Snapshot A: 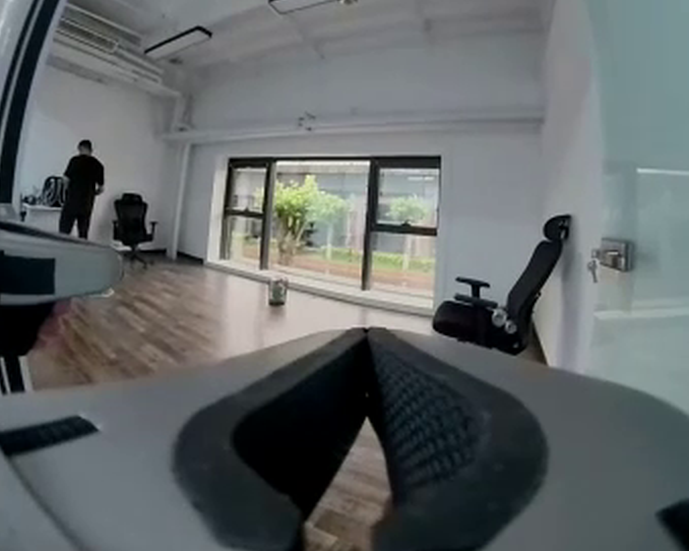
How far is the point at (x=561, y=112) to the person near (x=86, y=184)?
5.42 m
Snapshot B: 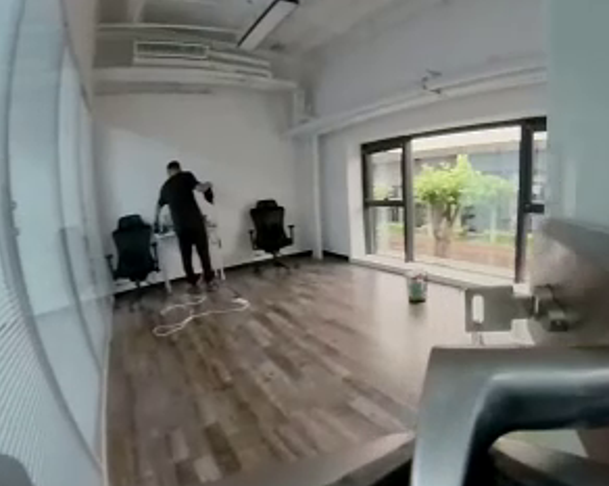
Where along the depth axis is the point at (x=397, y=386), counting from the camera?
1.72 m
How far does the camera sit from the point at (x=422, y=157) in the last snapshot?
4.03 m
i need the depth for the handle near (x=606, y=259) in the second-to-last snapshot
0.66 m
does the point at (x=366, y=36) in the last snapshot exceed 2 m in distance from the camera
yes
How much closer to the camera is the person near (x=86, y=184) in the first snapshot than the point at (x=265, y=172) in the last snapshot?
2.39 m
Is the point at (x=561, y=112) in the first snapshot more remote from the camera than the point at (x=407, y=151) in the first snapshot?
no
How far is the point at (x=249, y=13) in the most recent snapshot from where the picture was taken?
4.07 m
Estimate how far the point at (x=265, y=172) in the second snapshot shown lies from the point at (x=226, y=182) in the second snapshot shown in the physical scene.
0.70 m
